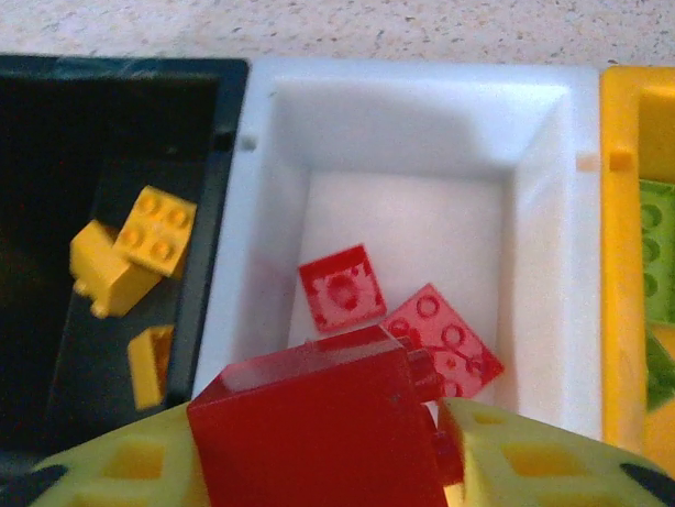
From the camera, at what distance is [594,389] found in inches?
4.77

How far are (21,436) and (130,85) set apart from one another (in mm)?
168

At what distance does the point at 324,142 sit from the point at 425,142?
0.145 ft

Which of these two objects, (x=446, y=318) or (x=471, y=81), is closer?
(x=471, y=81)

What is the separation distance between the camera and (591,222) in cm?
13.2

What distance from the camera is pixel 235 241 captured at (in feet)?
0.473

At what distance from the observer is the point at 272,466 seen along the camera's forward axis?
0.072 meters

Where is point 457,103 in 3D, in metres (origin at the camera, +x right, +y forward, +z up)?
(0.044, 0.156, 0.054)

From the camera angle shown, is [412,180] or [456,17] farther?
[456,17]

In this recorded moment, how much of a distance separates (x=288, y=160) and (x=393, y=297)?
8.1cm

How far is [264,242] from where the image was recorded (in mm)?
159

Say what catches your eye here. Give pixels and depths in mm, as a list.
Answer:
- black bin (113, 67): 166 mm
- white bin (420, 85): 150 mm
- yellow bin (620, 212): 131 mm
- red brick (311, 433): 72 mm

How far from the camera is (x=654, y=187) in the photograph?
0.194 metres

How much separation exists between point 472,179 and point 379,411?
0.540ft

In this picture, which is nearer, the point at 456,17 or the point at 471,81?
the point at 471,81

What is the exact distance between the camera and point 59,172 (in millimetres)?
213

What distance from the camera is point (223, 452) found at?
7.2 centimetres

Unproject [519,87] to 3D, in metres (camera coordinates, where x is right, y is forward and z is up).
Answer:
(0.061, 0.146, 0.056)
